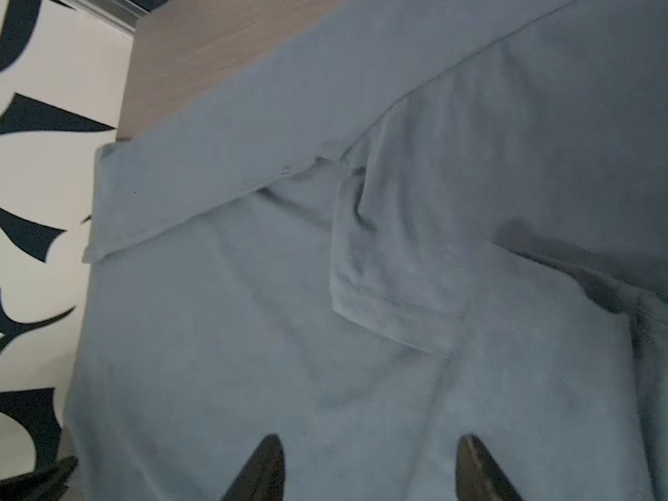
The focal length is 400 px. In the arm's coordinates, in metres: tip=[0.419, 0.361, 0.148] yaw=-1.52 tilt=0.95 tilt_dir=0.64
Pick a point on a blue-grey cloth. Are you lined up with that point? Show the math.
Blue-grey cloth: pixel (514, 217)
Going straight down, the gripper lands at: (526, 399)
Offset right in the picture ≈ 0.002 m
Offset up in the picture ≈ 0.082 m
Picture right, in the arm's axes = (cos(yaw), sin(yaw)) = (cos(-1.52), sin(-1.52)) = (0.051, -0.999)
Picture up, in the arm's axes = (-sin(yaw), cos(yaw)) = (0.999, 0.051)
Move = offset right × picture right + offset up × picture up = 0.002 × (0.051, -0.999) + 0.082 × (0.999, 0.051) = (0.082, 0.002) m
Goal = tip + move = (0.419, 0.361) + (0.082, 0.002) = (0.501, 0.363) m
Distance to move = √(0.082² + 0.002²) = 0.082 m
Lined up (within 0.02 m)? 0.082 ≥ 0.02, so no
